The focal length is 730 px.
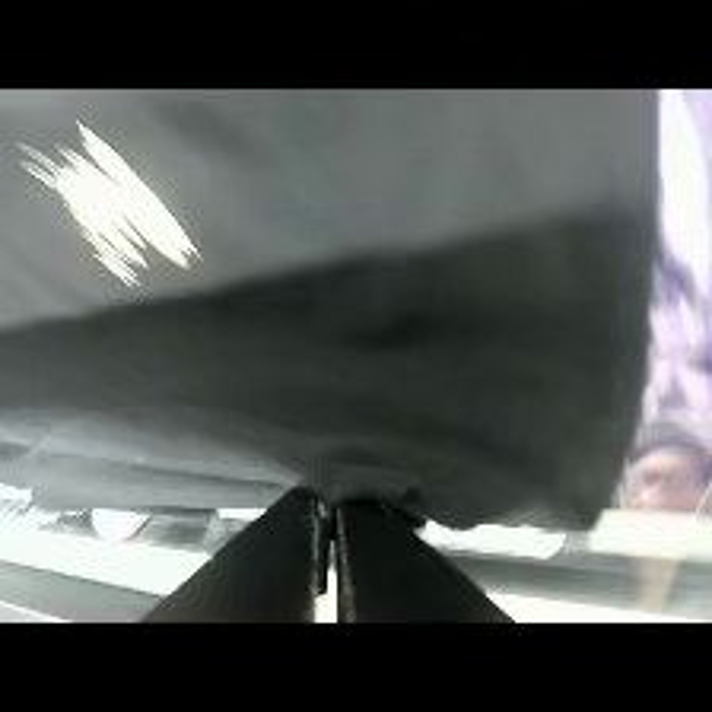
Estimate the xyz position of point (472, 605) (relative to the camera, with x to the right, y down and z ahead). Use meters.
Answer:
(0.023, 0.030, 0.104)

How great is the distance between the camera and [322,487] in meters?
0.155

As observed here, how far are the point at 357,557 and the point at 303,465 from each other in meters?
0.145

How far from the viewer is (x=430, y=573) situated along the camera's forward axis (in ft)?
0.372

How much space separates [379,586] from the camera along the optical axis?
10.9 cm

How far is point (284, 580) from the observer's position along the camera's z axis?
4.37 inches

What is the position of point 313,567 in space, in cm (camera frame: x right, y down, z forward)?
(0.1, 3.2, 13.4)

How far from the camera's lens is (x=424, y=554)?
0.121 metres

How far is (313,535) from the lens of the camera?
0.429 feet

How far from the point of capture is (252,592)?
0.106m

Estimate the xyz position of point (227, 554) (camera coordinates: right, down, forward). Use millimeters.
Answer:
(-14, 26, 120)

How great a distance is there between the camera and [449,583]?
0.111 meters

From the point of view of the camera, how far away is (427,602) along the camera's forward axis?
4.09 inches
